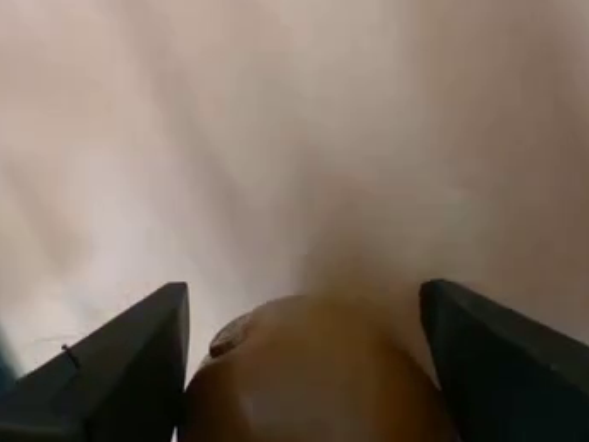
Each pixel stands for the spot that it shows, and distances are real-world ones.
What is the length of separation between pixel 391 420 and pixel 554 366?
24 millimetres

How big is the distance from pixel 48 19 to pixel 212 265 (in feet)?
0.207

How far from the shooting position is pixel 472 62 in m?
0.088

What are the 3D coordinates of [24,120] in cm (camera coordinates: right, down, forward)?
(-6.4, -2.4, 12.5)

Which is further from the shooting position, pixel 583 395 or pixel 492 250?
pixel 492 250

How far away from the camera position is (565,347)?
78mm

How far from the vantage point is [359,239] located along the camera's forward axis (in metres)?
0.108

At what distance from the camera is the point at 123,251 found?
0.130m

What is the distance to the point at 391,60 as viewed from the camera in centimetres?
9.2

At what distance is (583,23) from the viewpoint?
0.082 meters

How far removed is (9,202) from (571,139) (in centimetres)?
12.6

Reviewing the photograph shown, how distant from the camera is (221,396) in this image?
0.086 meters

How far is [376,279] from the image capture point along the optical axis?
0.109 metres

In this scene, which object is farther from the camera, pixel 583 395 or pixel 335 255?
pixel 335 255

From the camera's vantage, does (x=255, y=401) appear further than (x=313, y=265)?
No

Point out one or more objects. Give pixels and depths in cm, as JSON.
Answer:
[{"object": "brown kiwi", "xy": [314, 410], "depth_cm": 8.1}, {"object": "bench", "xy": [391, 87], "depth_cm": 9.4}]

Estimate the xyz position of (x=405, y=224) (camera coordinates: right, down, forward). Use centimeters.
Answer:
(2.0, 0.1, 10.3)

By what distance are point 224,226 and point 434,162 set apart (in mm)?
45
